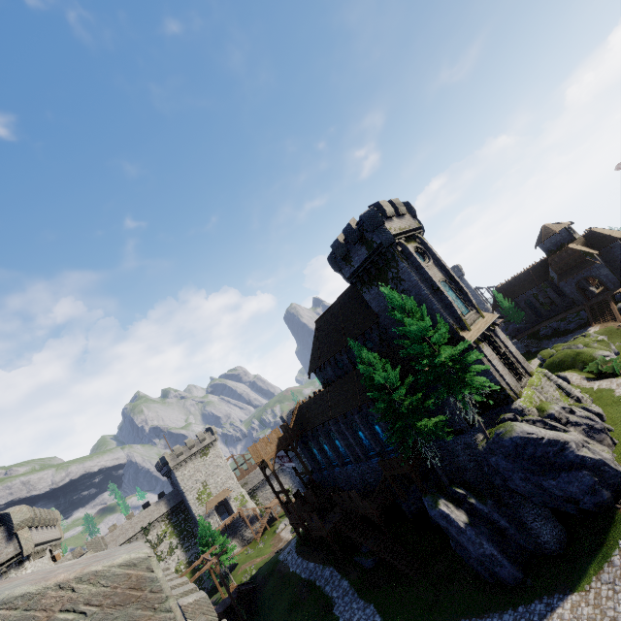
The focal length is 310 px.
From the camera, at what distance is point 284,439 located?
1576 inches

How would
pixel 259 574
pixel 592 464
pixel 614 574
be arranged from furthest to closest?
pixel 259 574 → pixel 592 464 → pixel 614 574

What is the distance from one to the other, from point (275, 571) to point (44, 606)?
47.0 meters

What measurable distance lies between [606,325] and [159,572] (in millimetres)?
59172

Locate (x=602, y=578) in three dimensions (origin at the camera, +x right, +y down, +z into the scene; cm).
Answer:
(1598, 1470, 1702)

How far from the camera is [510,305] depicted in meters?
58.6

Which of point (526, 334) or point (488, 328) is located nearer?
point (488, 328)

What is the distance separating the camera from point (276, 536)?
56.2m

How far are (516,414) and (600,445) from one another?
497 cm

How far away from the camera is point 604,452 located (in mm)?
21062

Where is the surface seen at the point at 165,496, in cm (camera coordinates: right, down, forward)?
(-2840, 3637, 6078)

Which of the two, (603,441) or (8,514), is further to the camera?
(8,514)

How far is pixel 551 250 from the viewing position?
54.1 meters

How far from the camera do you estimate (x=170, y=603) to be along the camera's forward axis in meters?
2.22

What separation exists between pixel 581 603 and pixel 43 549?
44.2 meters

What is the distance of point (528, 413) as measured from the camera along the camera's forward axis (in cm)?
2347

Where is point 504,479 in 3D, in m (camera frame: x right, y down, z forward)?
(13.56, 11.86, 21.75)

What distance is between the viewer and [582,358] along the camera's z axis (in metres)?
34.7

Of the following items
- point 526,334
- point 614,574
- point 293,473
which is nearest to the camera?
point 614,574

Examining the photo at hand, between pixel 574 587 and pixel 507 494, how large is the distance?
534 cm

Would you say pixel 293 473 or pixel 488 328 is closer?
pixel 488 328

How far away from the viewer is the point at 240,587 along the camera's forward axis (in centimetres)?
4066

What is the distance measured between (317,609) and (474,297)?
233ft
